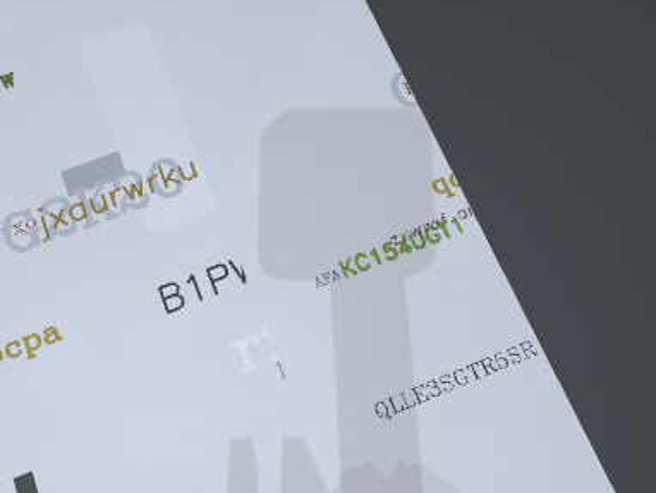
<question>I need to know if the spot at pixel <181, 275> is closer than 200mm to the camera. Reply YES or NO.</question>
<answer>YES</answer>
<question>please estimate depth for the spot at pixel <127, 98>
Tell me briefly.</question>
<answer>About 166mm.</answer>
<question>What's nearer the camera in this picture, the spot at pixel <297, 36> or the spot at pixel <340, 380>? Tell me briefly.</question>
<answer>Closer: the spot at pixel <340, 380></answer>
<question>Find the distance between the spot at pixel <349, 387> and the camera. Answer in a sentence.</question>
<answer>I'd estimate 154mm.</answer>
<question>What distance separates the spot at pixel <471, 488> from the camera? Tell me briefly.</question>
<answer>152mm, roughly.</answer>
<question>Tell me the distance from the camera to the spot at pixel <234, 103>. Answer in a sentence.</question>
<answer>I'd say 170mm.</answer>
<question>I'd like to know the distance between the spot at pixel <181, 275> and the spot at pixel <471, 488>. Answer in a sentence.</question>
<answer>The distance is about 93mm.</answer>
